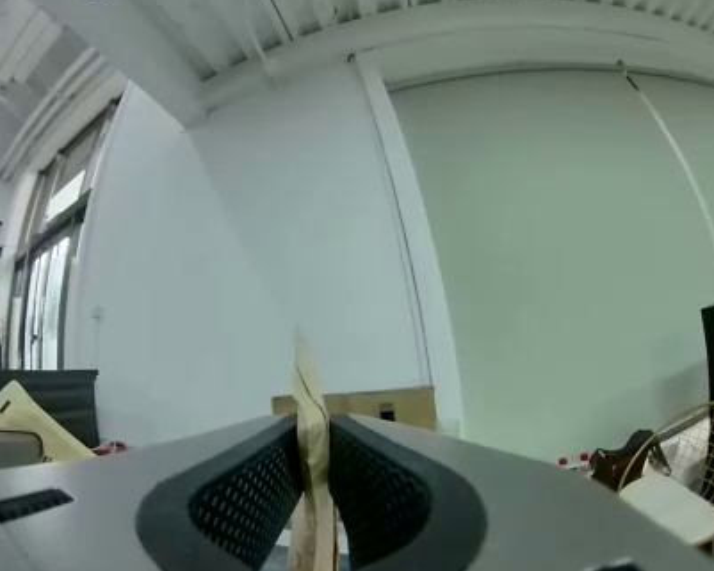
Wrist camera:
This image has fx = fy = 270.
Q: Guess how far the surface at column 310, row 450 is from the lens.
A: 9.6 cm
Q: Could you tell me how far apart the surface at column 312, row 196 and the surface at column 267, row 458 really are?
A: 117.1 cm
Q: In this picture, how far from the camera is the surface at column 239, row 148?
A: 130.2 cm
